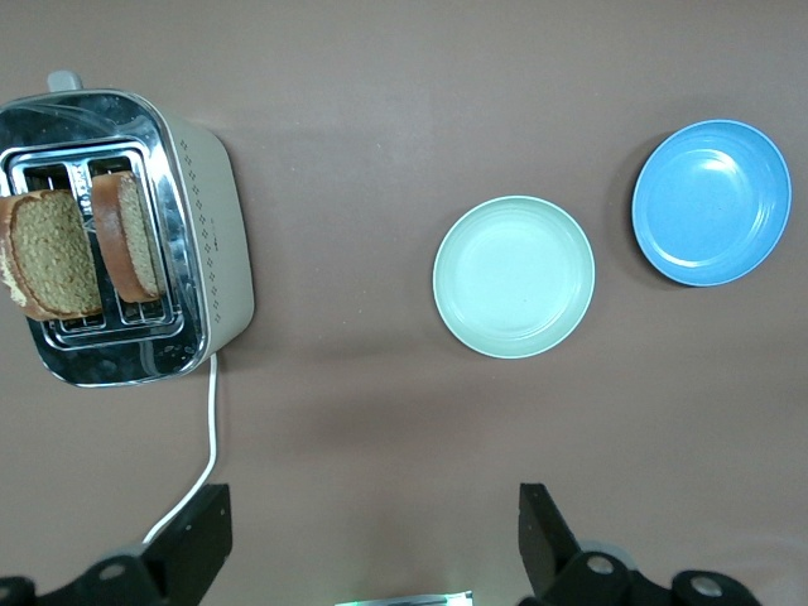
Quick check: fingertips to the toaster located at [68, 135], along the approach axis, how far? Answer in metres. 0.243 metres
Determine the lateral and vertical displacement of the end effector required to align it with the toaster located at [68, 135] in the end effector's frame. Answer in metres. left 0.264 metres, up 0.181 metres
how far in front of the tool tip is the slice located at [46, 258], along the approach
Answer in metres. 0.231 metres
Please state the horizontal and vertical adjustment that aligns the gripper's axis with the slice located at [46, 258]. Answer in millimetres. left 279 millimetres, up 82 millimetres
